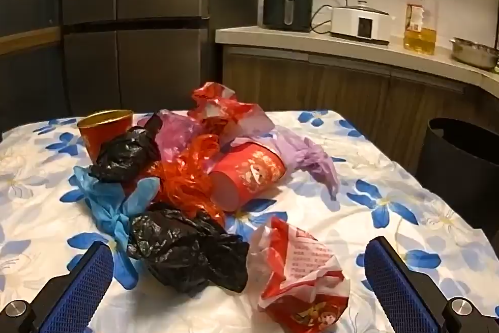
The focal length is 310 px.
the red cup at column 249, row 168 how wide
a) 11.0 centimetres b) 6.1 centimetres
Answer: b
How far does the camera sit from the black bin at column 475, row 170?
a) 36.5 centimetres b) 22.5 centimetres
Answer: a
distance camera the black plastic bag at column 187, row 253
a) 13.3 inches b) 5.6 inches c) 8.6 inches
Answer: c
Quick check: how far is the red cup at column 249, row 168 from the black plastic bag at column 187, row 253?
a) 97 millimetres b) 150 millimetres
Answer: b
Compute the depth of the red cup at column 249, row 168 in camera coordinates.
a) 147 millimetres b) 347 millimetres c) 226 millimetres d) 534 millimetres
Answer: b
